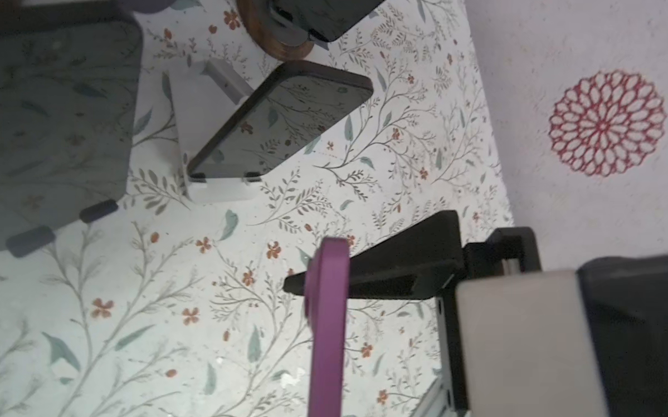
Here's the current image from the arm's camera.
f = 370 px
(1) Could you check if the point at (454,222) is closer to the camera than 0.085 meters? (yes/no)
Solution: No.
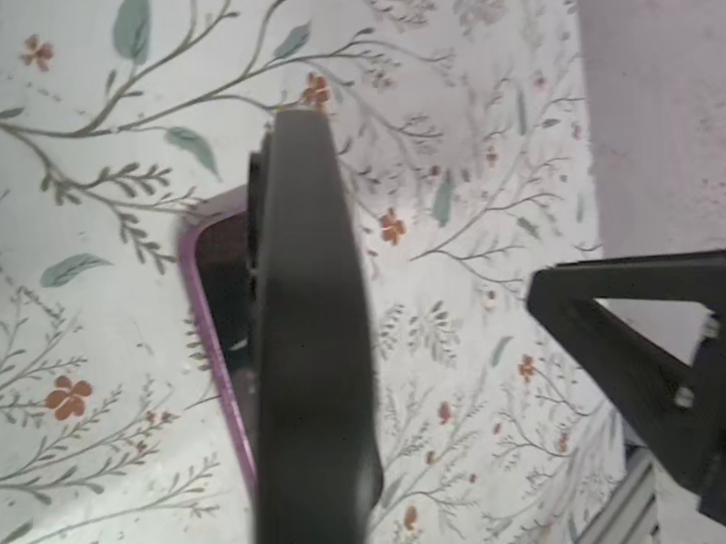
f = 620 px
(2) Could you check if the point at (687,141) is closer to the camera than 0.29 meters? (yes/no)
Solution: No.
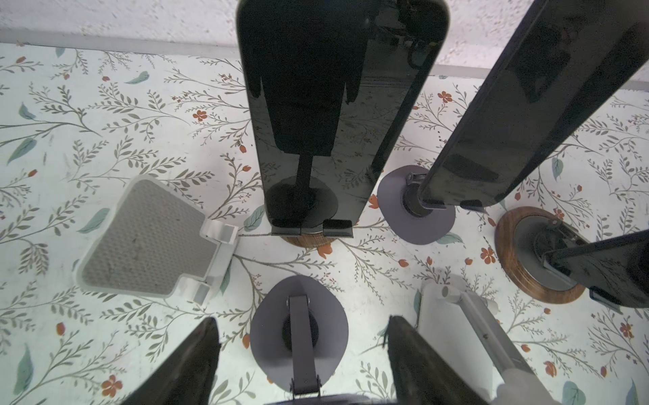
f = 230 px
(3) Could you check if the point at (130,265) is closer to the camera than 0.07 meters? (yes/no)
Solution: No.
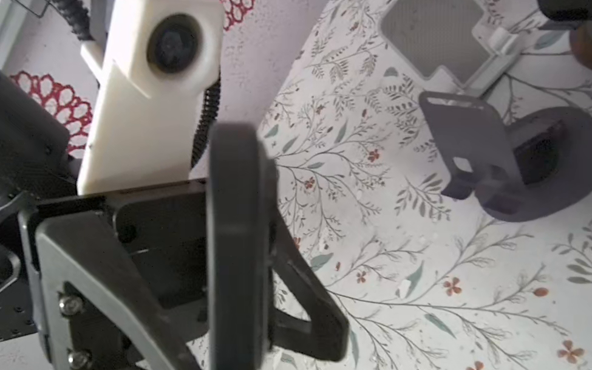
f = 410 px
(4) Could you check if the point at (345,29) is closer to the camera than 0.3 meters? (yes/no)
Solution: No.
